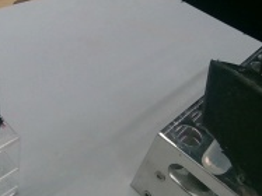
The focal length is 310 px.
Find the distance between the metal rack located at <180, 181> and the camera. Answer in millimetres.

around 238 millimetres

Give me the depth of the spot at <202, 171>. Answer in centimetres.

around 21.8 centimetres

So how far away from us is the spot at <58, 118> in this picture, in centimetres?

around 30.4 centimetres

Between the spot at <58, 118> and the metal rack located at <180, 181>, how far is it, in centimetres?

around 13.2 centimetres

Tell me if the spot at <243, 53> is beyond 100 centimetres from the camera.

no

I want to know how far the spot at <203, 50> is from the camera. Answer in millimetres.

around 471 millimetres

